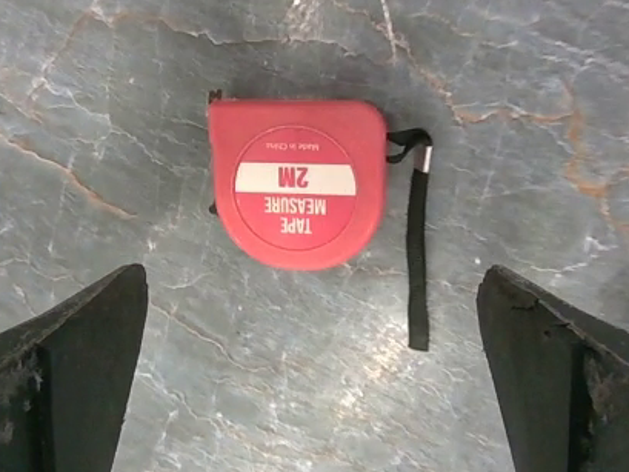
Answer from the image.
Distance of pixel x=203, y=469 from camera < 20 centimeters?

no

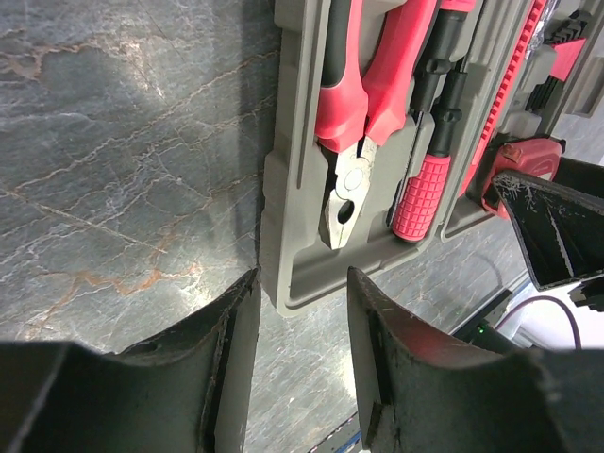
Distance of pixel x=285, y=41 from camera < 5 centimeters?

no

